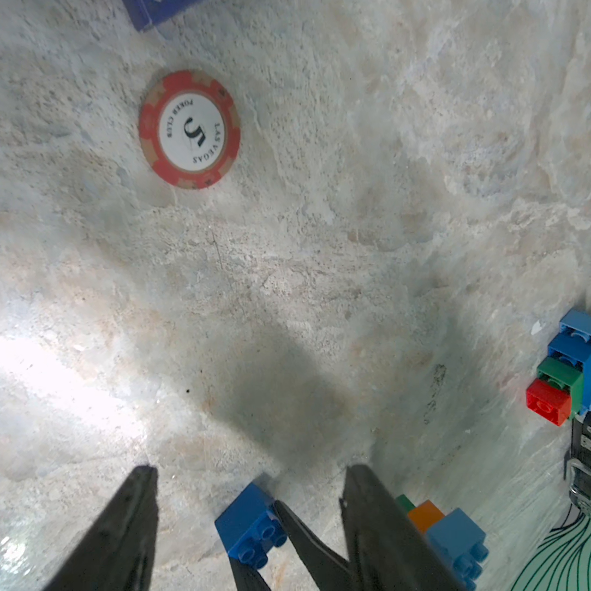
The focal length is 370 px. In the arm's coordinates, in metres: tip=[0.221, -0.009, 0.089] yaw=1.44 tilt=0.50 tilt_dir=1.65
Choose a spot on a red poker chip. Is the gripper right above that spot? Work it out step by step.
Red poker chip: at (189, 114)
Going straight down, the gripper lands at: (162, 329)
Offset right in the image ≈ 0.016 m
Offset up in the image ≈ 0.083 m
Image right, in the arm's axes = (cos(yaw), sin(yaw)) = (cos(1.44), sin(1.44)) = (0.130, 0.991)
Image up, in the arm's axes = (-sin(yaw), cos(yaw)) = (-0.991, 0.130)
Move = offset right × image right + offset up × image up = 0.016 × (0.130, 0.991) + 0.083 × (-0.991, 0.130) = (-0.080, 0.027) m
Target = tip + move = (0.221, -0.009) + (-0.080, 0.027) = (0.141, 0.018) m
Length of the move = √((-0.080)² + 0.027²) = 0.084 m
Lined up (within 0.02 m)? 0.084 ≥ 0.02, so no
